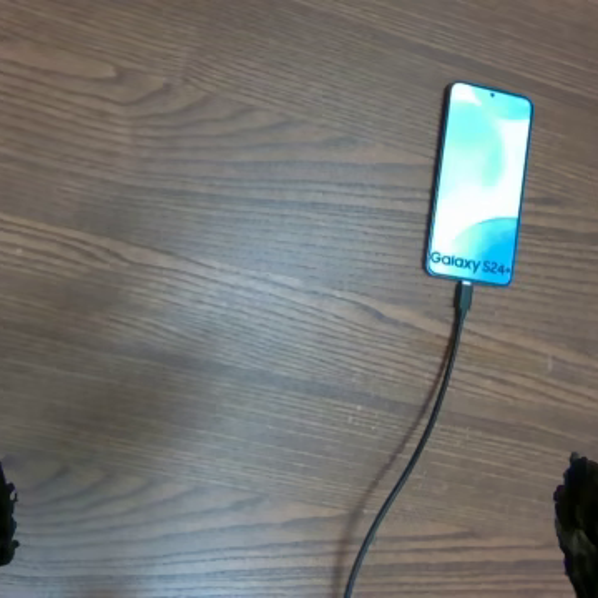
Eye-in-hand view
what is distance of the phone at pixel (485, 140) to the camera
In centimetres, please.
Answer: 43
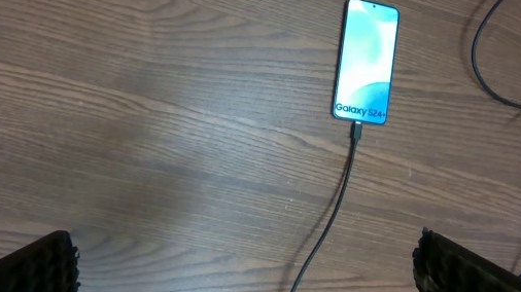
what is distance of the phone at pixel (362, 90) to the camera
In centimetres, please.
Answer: 43
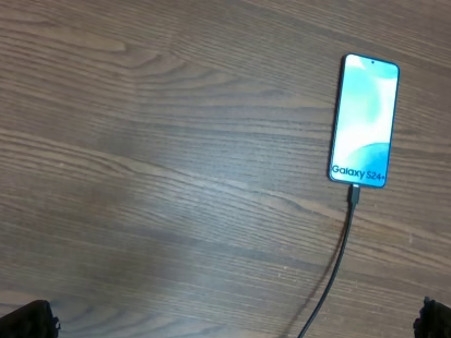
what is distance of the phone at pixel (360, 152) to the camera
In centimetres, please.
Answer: 43
